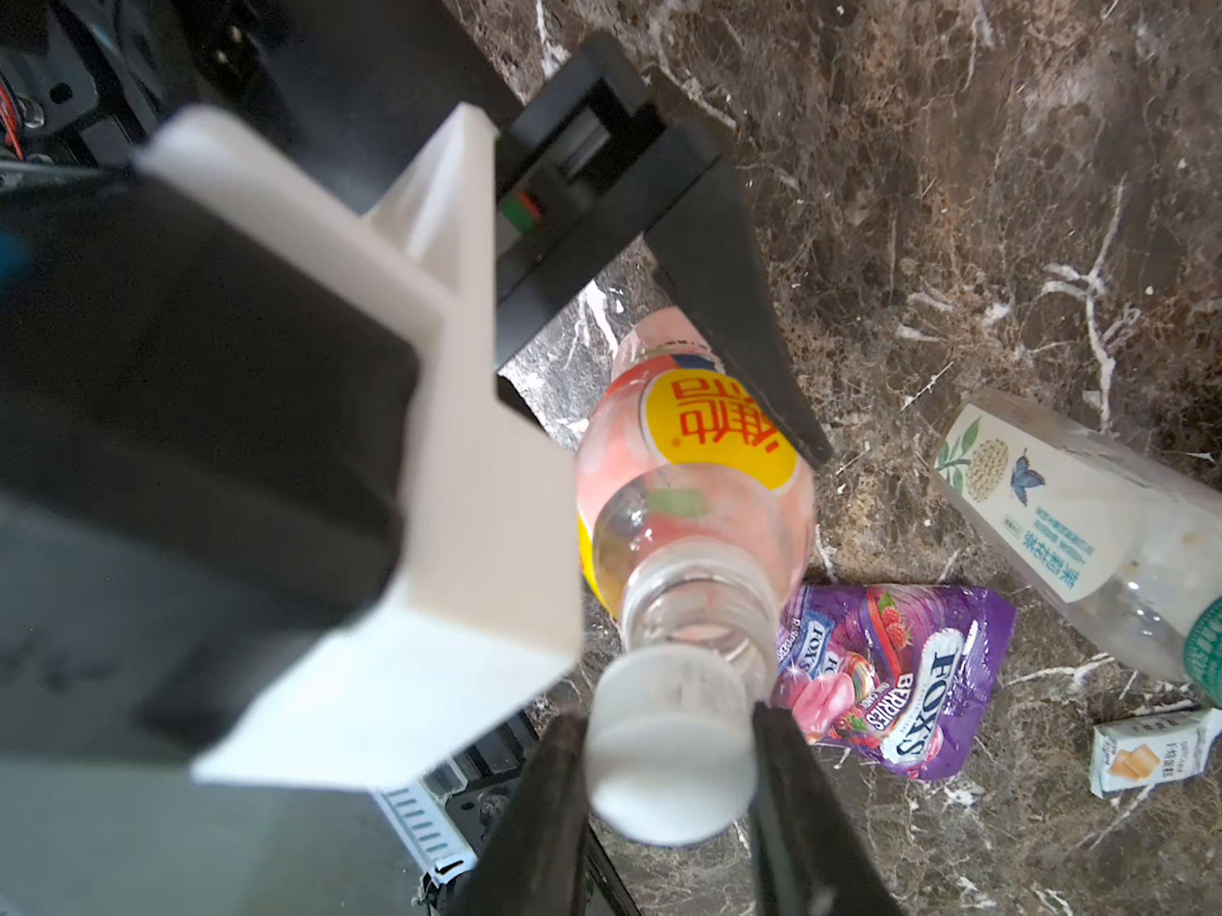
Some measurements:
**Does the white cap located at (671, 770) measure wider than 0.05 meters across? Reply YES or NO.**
NO.

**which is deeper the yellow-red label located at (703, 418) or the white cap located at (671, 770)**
The yellow-red label.

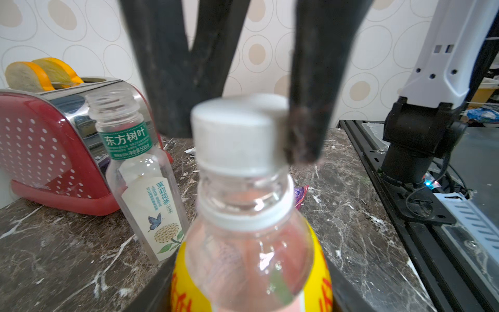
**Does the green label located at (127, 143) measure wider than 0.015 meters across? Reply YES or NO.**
YES.

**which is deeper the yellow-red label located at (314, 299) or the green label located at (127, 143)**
The green label.

